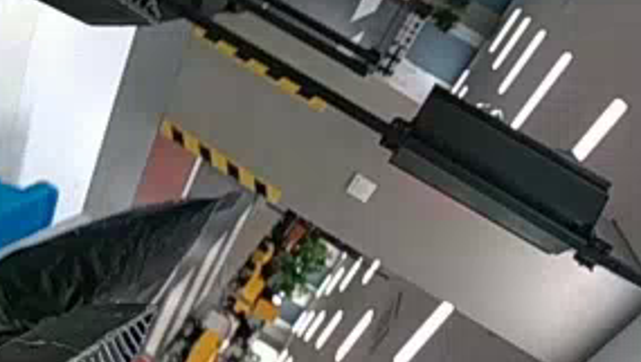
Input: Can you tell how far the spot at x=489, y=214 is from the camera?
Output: Approx. 5.6 feet.
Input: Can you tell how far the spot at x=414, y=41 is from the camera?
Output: Approx. 39.0 feet.
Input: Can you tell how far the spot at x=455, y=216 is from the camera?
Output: Approx. 8.0 feet.
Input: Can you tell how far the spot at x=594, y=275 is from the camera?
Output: Approx. 7.7 feet.
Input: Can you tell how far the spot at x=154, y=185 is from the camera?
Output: Approx. 11.5 feet.
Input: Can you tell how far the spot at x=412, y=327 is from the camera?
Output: Approx. 18.0 feet.
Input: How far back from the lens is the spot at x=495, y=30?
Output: Approx. 37.0 feet.
